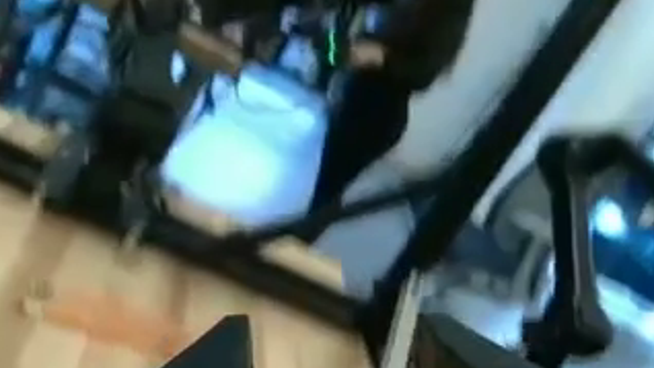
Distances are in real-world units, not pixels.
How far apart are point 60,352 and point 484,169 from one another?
0.518 m

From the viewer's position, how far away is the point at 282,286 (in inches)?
31.55

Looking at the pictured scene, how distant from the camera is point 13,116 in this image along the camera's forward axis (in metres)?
0.845

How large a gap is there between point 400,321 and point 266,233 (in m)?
0.190

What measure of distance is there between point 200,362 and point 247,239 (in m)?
0.715

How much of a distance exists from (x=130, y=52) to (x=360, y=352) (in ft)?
1.406

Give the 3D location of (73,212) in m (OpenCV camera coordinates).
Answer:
(-0.278, 0.032, 0.709)

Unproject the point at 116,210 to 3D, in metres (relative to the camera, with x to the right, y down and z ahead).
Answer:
(-0.235, 0.030, 0.725)

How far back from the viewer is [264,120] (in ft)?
11.907

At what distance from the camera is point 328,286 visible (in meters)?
0.864

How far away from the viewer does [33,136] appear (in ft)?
2.681

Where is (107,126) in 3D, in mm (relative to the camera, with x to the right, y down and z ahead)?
(-227, -59, 678)

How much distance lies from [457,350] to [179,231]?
0.707 metres

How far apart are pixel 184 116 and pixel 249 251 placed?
0.651 ft

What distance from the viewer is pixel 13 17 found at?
2.140 meters

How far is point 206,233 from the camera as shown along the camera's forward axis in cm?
80.1

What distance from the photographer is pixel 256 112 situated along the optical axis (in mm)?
3634

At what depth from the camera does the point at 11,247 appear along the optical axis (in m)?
0.599
